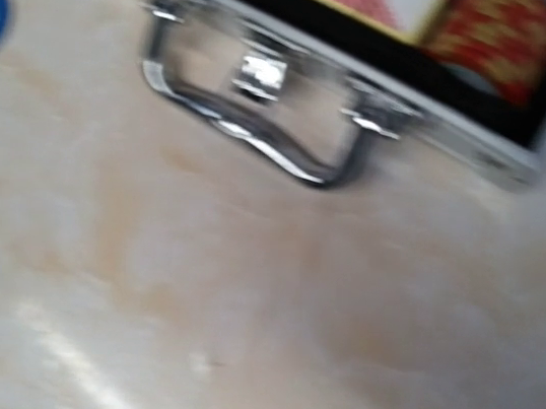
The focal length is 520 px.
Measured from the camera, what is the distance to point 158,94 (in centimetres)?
22.0

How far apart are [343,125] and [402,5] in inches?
1.99

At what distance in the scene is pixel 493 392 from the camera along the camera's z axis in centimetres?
16.8

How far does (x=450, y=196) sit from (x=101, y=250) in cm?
14.0

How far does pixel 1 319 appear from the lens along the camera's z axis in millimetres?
210

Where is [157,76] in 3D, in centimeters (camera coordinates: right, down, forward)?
(-4.7, -5.3, 20.8)

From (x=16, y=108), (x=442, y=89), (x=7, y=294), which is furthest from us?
(x=16, y=108)

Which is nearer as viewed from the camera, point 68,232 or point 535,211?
point 535,211

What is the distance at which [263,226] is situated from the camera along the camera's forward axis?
0.198 metres

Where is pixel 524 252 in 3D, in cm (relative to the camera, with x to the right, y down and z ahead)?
(9.1, 1.7, 17.7)

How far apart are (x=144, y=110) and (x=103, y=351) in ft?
0.339

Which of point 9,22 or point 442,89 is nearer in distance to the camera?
point 442,89

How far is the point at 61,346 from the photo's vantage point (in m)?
0.202

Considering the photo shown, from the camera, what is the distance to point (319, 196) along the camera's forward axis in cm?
19.6

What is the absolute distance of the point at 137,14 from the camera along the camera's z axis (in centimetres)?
23.3

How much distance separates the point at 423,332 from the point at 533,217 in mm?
59

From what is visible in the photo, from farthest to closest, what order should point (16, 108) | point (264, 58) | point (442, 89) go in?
1. point (16, 108)
2. point (264, 58)
3. point (442, 89)

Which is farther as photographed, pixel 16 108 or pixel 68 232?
pixel 16 108

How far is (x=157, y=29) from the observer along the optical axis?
0.201m

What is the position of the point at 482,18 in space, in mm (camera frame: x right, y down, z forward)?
(67, -60, 154)

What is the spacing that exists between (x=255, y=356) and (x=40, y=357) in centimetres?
9.4

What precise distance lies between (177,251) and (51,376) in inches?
3.00

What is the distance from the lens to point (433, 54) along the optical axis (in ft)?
0.534
